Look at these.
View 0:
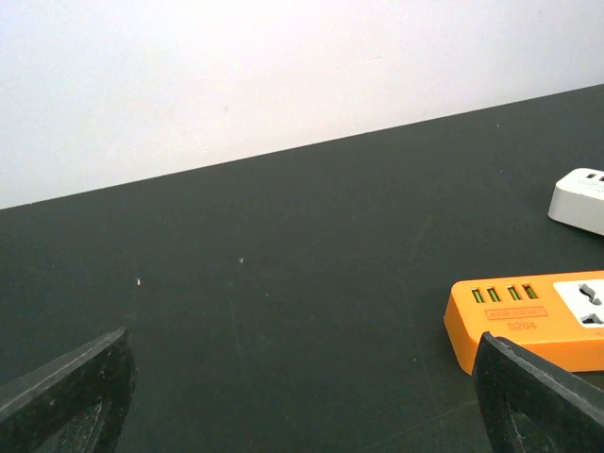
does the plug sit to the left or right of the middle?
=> right
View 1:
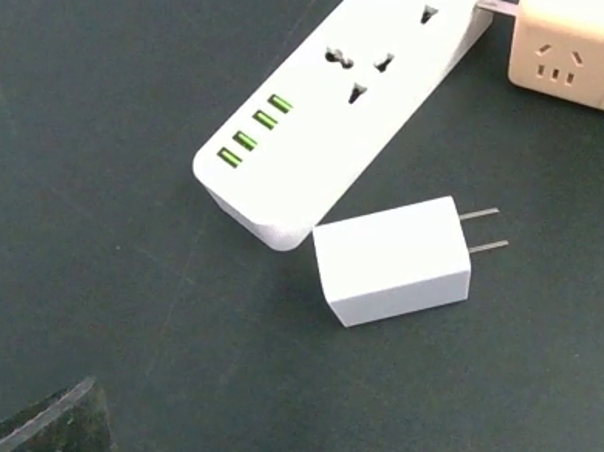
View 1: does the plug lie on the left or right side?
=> right
